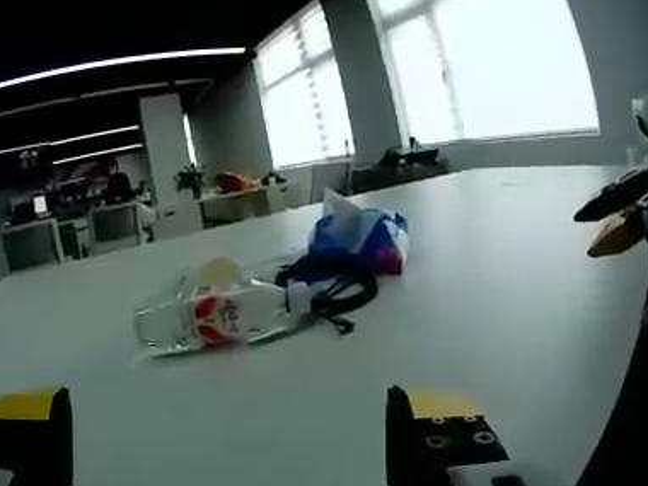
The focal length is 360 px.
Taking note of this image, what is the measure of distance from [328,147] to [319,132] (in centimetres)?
24.1

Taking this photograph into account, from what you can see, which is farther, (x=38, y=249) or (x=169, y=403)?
(x=38, y=249)

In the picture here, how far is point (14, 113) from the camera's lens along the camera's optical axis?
3658mm

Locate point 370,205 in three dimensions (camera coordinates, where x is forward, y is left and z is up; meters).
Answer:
(1.171, -0.155, 0.119)

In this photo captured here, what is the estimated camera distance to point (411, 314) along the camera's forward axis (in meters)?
0.364

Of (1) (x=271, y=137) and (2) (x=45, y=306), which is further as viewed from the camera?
(1) (x=271, y=137)

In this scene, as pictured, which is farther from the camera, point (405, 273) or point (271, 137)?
point (271, 137)

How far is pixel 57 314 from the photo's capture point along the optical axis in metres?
0.477

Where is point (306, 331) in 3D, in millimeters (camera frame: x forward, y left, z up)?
(364, 16, -91)

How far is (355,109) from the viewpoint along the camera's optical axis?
379.0 centimetres

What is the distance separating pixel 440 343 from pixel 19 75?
4.778m

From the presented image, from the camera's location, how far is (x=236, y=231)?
3.555ft

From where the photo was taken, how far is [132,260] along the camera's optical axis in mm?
882

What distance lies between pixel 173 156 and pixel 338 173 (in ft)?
10.278

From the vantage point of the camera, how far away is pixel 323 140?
441.8 cm

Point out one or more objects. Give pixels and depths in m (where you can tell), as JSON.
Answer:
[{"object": "coiled black cable", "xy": [326, 292]}, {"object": "blue tissue pack", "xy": [357, 239], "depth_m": 0.504}, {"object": "red label", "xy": [210, 314], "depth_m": 0.331}]

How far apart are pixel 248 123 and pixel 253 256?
513.1 cm

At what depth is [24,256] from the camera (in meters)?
1.927
